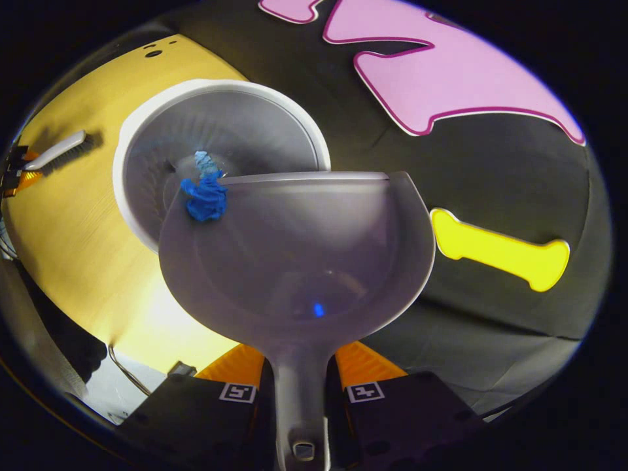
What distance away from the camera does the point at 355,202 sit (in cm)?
17.2

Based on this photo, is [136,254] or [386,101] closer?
[386,101]

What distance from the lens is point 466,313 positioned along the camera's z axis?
19.50 inches

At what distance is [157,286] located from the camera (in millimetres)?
324

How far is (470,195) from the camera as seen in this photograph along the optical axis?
244 millimetres

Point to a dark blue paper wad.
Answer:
(205, 199)

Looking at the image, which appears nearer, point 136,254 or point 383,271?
point 383,271

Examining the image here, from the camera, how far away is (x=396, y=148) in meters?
0.28

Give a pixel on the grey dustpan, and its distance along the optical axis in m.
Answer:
(309,255), 0.164 m

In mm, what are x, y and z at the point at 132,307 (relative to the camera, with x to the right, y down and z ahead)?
(-377, 171, 287)

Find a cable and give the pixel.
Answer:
(129,376)

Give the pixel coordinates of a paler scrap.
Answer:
(202, 160)

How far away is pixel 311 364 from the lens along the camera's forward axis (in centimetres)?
9.0

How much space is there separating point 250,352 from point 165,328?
0.39m

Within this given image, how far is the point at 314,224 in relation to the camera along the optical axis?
16.9 cm

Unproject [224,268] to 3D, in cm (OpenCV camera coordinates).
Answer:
(-7.1, 2.9, 15.2)

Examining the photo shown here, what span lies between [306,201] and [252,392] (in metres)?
0.15

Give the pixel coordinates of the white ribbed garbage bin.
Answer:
[139, 150]

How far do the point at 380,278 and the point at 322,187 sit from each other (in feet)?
0.31

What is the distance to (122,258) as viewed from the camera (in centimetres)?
28.2

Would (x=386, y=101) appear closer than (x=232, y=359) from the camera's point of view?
No

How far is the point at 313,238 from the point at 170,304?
14.81 inches

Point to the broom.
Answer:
(61,149)
